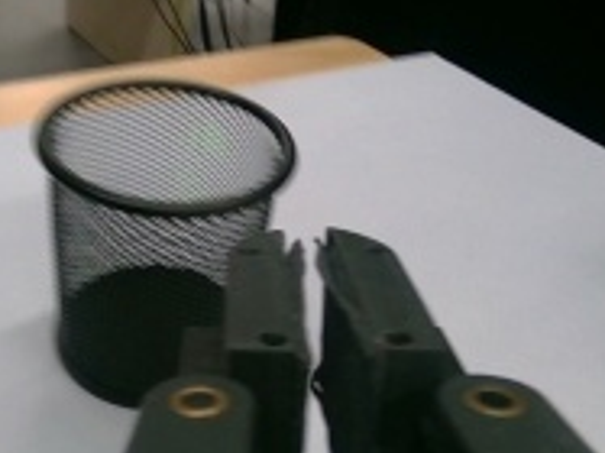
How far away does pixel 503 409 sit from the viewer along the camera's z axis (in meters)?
0.069

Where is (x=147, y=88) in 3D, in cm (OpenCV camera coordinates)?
(-6.0, -5.3, 26.6)

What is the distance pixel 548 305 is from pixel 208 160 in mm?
201

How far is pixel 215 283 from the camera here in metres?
0.238

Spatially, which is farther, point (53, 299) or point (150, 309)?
point (53, 299)

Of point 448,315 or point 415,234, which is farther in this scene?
point 415,234

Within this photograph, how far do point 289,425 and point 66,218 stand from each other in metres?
0.174

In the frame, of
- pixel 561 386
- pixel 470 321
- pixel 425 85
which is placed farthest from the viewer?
pixel 425 85

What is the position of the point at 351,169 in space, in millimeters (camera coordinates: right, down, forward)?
(29, -35, 447)

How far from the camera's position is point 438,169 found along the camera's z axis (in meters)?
0.467

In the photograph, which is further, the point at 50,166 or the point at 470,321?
the point at 470,321

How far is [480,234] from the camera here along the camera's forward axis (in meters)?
0.414

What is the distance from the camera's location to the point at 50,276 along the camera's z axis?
315mm

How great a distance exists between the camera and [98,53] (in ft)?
6.395

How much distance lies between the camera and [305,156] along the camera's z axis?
1.475ft

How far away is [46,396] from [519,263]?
0.259 meters

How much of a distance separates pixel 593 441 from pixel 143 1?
5.176 ft

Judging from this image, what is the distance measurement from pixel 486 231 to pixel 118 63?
1.678 metres

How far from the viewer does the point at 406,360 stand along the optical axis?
76 mm

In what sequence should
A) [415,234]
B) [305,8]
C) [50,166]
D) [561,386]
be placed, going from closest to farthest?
[50,166], [561,386], [415,234], [305,8]

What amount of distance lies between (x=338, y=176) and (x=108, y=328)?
0.731 feet

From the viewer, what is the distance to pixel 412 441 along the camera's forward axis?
7.8 cm

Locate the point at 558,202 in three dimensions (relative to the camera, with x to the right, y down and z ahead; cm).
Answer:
(16.0, -1.5, 46.1)
